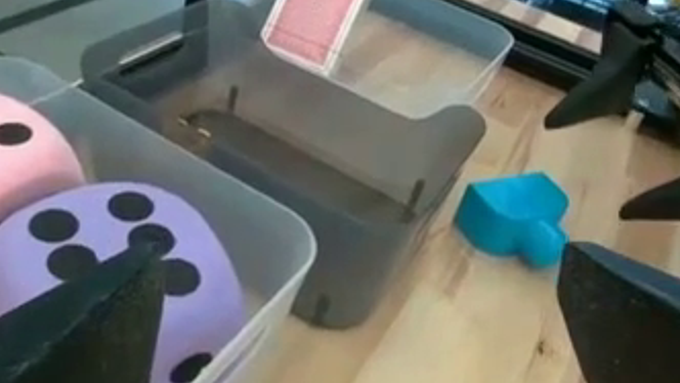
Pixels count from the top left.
The scene depth at the point at (136, 211) is 10 inches.
Of the point at (658, 50) and the point at (537, 168), the lower depth value goes to the point at (658, 50).
From the viewpoint of this photo, the point at (367, 68) is 23 inches away.
The distance separating the point at (367, 68) and the point at (631, 369) is roughly 20 inches.
From the lens, the point at (87, 316) is about 3 inches away.
